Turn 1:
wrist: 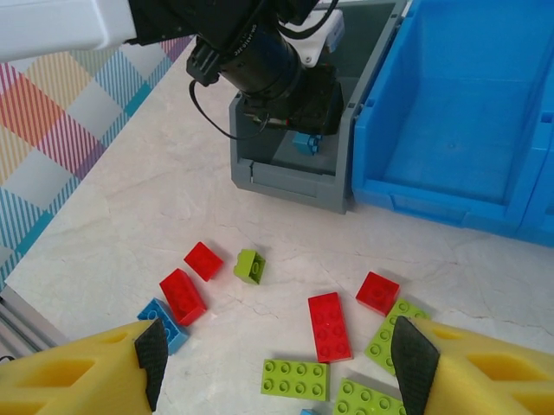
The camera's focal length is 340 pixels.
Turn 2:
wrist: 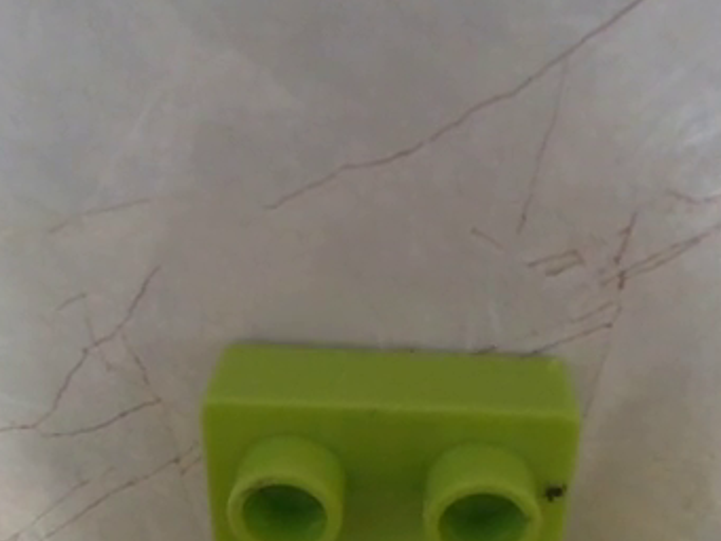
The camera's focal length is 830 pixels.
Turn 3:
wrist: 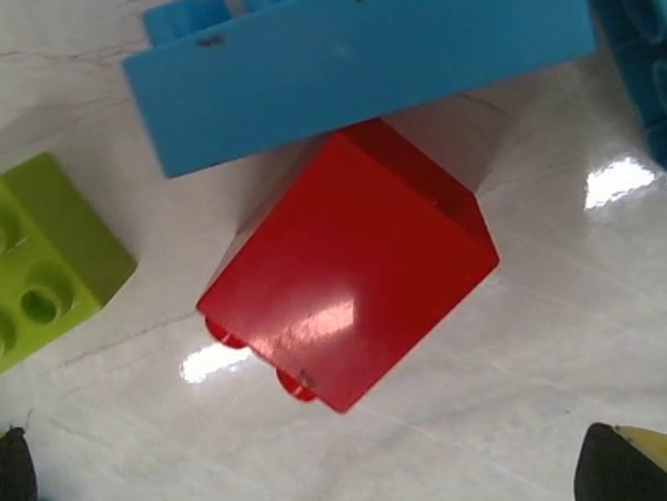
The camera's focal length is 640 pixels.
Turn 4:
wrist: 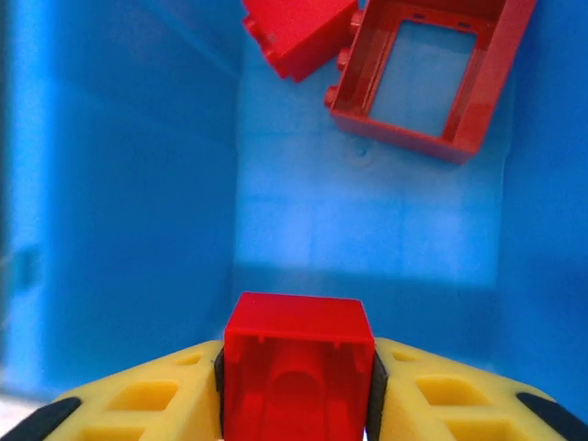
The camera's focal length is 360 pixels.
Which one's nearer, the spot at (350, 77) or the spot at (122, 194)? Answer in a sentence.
Out of the spot at (350, 77) and the spot at (122, 194), closest to the camera is the spot at (122, 194).
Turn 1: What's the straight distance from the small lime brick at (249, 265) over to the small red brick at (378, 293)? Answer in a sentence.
The straight-line distance between the small lime brick at (249, 265) and the small red brick at (378, 293) is 0.141 m.
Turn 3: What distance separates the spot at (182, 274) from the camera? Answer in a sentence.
The z-distance from the camera to the spot at (182, 274) is 0.137 m.
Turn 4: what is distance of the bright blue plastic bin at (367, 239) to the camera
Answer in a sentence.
From where the picture was taken, the bright blue plastic bin at (367, 239) is about 0.171 m away.
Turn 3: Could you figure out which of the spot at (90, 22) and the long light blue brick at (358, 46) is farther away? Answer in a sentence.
Between the long light blue brick at (358, 46) and the spot at (90, 22), the one that lies farther from the camera is the spot at (90, 22).
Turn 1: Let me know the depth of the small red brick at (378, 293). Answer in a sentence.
The small red brick at (378, 293) appears at a camera distance of 0.330 m.
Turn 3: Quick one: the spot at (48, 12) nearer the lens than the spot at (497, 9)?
no
